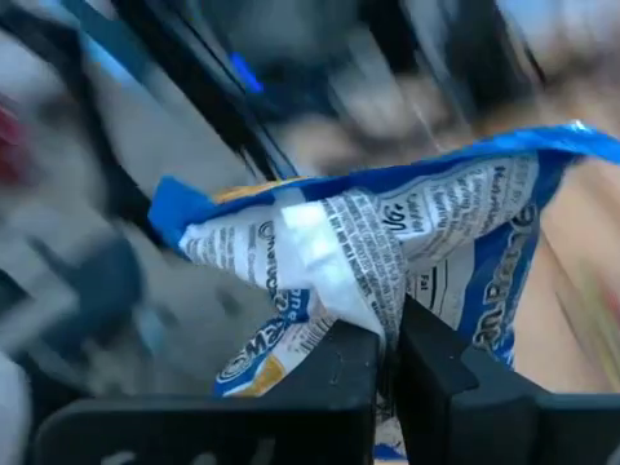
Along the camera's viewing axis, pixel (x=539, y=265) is 17 inches out.
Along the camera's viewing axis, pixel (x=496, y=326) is 4 inches out.
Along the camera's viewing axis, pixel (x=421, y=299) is 4 inches out.
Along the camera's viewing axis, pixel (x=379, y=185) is 4 inches out.
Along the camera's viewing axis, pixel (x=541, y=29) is 22 inches out.
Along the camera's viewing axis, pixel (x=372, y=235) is 3 inches out.
